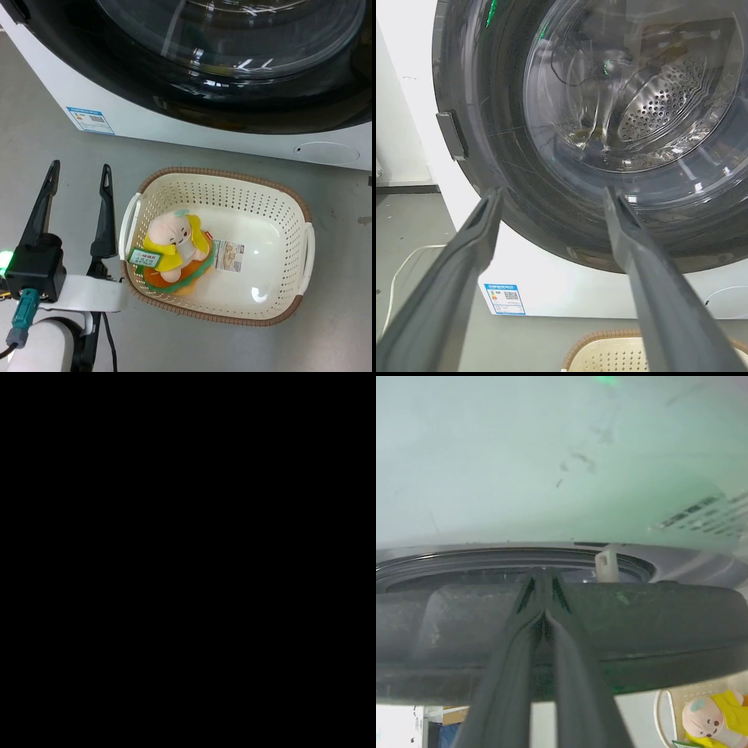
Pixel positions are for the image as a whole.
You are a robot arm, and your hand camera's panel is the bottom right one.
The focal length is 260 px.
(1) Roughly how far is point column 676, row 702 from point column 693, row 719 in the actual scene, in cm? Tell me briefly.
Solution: The distance separating point column 676, row 702 and point column 693, row 719 is roughly 4 cm.
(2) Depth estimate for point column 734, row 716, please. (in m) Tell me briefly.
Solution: The camera sees point column 734, row 716 at a depth of 0.40 m.
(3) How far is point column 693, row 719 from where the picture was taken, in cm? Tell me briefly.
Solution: Point column 693, row 719 has a depth from the camera of 41 cm.
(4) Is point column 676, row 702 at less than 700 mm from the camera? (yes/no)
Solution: yes
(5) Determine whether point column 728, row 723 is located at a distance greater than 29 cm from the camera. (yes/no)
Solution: yes
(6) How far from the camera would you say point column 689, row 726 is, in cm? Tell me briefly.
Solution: Point column 689, row 726 appears at a camera distance of 40 cm.
